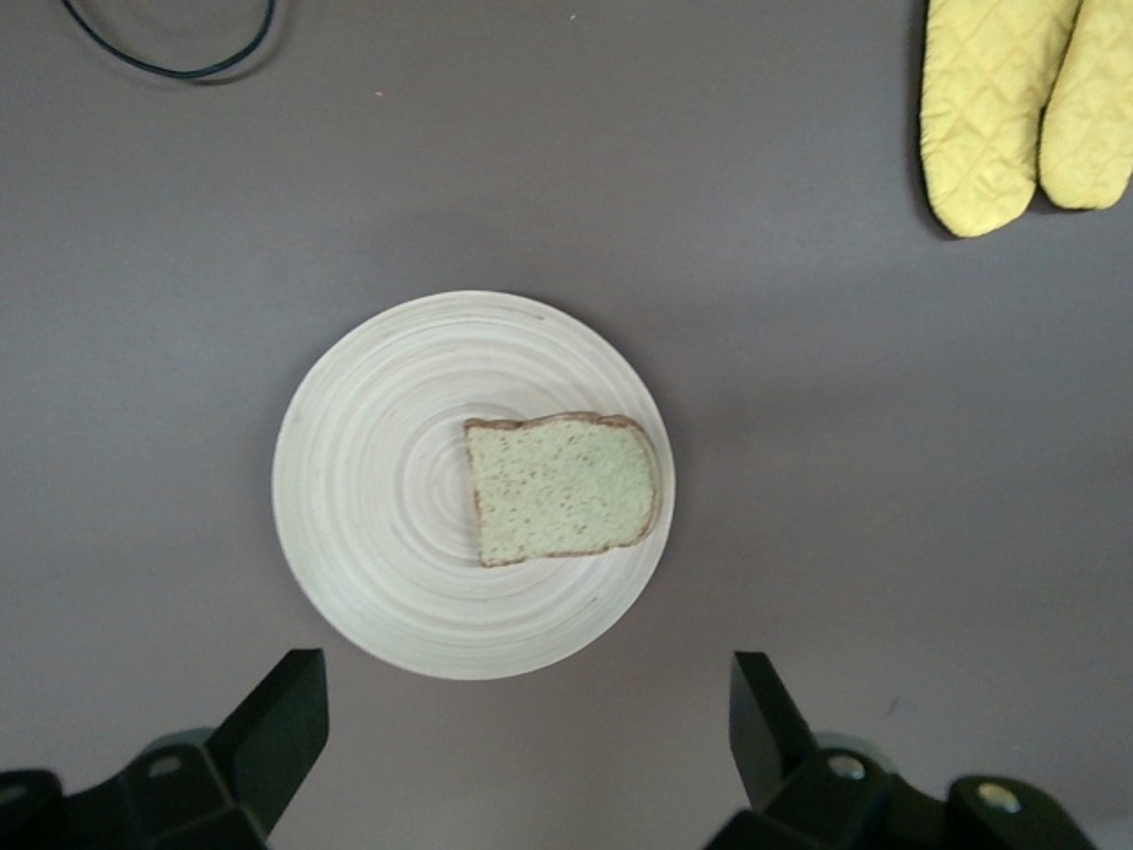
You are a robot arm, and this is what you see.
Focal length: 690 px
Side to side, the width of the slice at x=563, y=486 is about 0.138 m.
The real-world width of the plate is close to 0.297 m.
